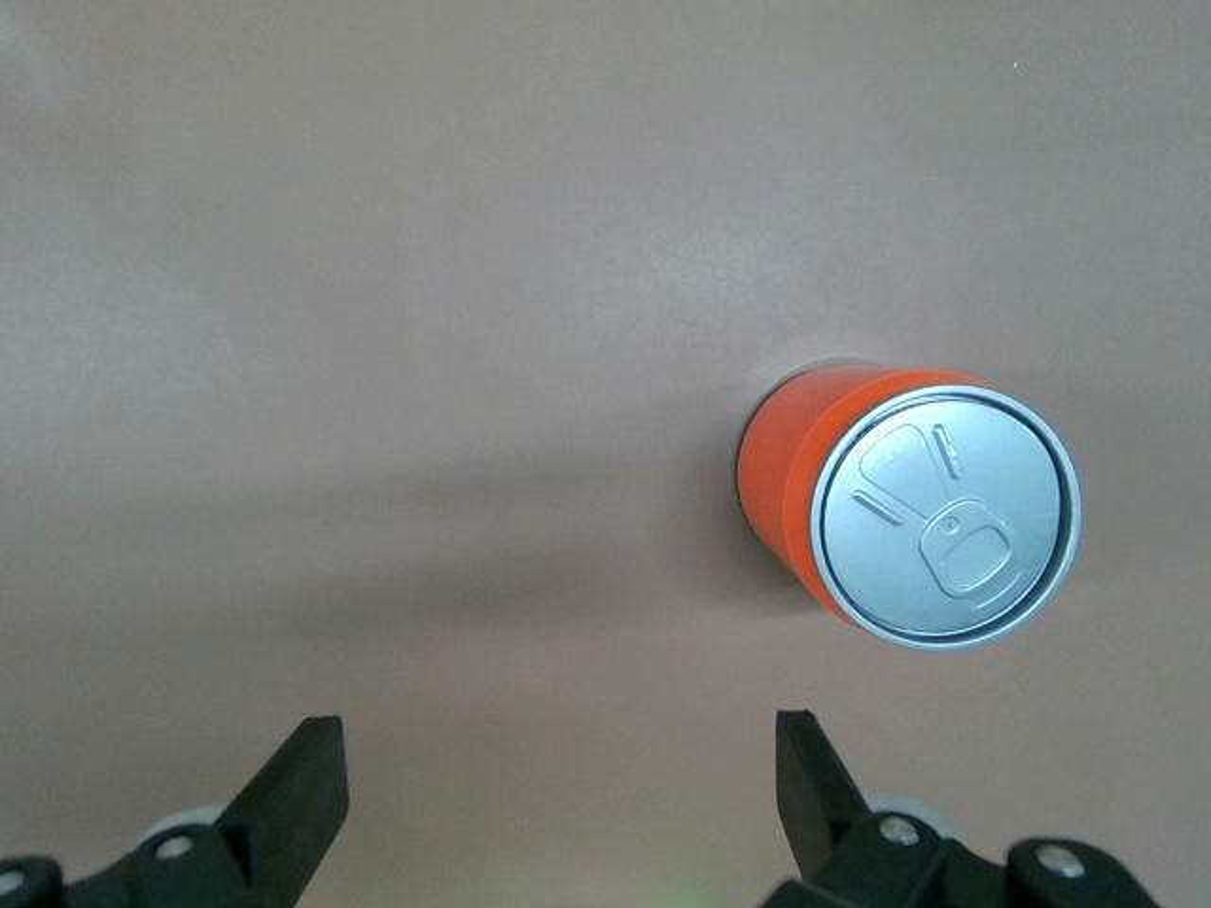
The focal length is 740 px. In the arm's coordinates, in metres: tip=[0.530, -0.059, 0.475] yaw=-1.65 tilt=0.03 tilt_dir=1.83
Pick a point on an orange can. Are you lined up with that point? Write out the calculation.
Orange can: pixel (914, 492)
Where the gripper would land: (606, 457)
Offset right in the image ≈ 0.188 m
Offset up in the image ≈ 0.003 m
Image right, in the arm's axes = (cos(yaw), sin(yaw)) = (cos(-1.65), sin(-1.65)) = (-0.079, -0.997)
Image up, in the arm's axes = (-sin(yaw), cos(yaw)) = (0.997, -0.079)
Move = offset right × image right + offset up × image up = 0.188 × (-0.079, -0.997) + 0.003 × (0.997, -0.079) = (-0.012, -0.188) m
Target = tip + move = (0.530, -0.059) + (-0.012, -0.188) = (0.518, -0.247) m
Length of the move = √((-0.012)² + (-0.188)²) = 0.188 m
Lined up (within 0.02 m)? 0.188 ≥ 0.02, so no
